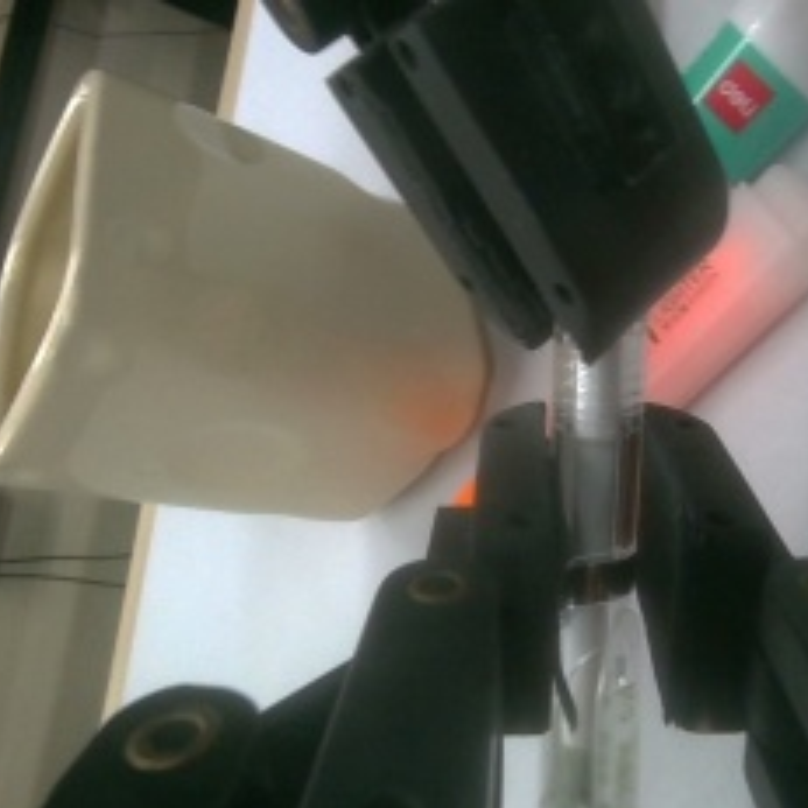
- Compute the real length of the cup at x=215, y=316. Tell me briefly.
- About 13.7cm.
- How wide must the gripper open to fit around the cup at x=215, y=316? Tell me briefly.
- My estimate is 9.5cm.
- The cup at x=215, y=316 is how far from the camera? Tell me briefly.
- It's roughly 15.7cm from the lens.
